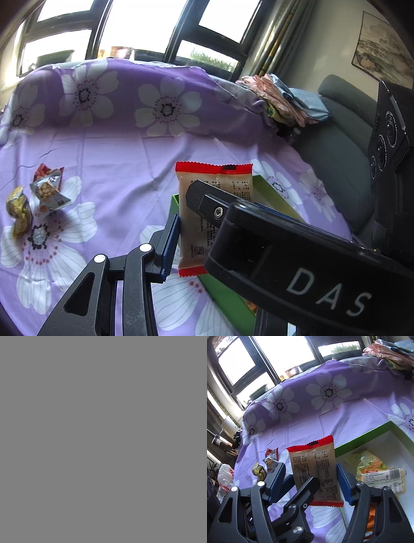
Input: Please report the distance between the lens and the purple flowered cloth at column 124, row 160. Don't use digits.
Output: Thirty-two centimetres.
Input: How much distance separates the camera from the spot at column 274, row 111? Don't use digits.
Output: Sixty-two centimetres.
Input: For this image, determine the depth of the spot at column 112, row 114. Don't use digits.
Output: Forty-two centimetres.
